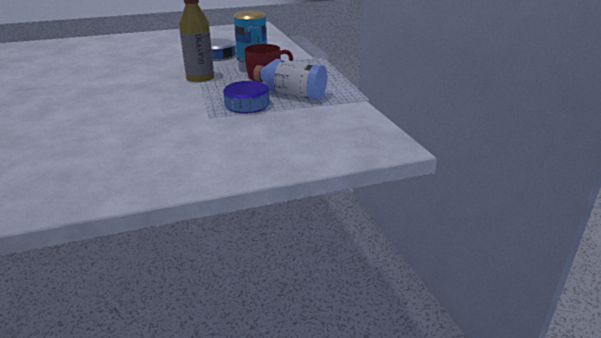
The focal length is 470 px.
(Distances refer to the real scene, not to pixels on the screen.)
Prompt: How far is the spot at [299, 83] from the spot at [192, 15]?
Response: ~266 millimetres.

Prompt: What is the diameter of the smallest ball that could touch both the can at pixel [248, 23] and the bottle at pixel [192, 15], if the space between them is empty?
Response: ~90 millimetres.

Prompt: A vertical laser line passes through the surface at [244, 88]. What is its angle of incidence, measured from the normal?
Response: ~0 deg.

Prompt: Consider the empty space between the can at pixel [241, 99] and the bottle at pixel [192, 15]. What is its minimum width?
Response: ~126 millimetres.

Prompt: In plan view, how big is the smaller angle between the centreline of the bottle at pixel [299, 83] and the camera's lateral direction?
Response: ~26 deg.

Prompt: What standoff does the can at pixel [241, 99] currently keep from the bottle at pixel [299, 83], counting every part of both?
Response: ~15 millimetres.

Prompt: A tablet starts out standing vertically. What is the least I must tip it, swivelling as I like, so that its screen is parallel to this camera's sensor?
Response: ~30 deg.

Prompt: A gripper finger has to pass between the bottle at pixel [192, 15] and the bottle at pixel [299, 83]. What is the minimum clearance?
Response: ~118 millimetres.

